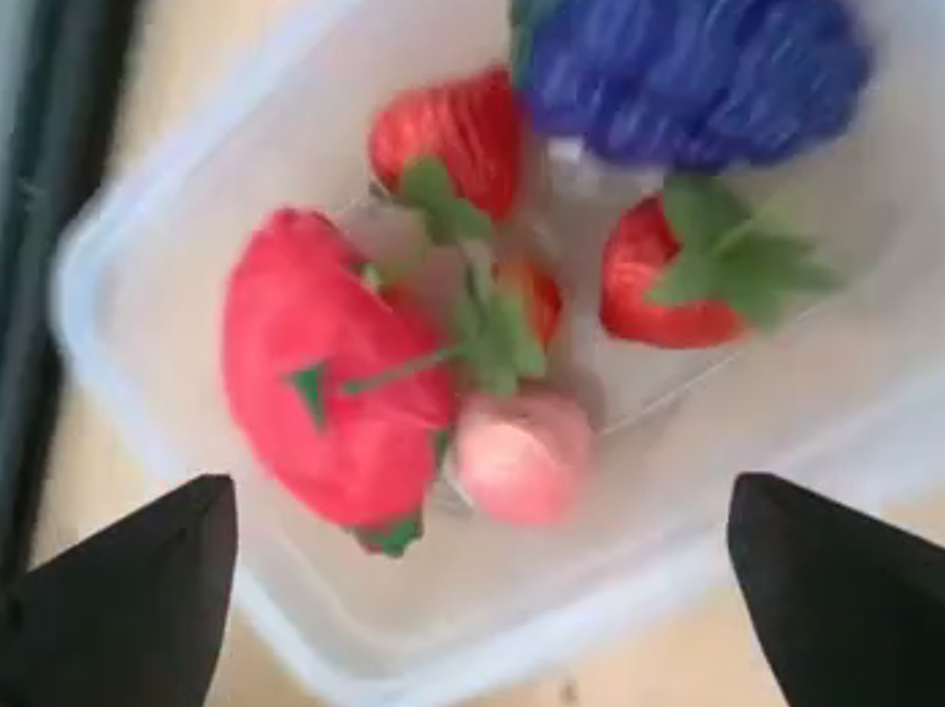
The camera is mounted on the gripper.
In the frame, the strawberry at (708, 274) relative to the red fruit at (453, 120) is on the right.
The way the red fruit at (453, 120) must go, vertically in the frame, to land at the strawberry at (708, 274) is down.
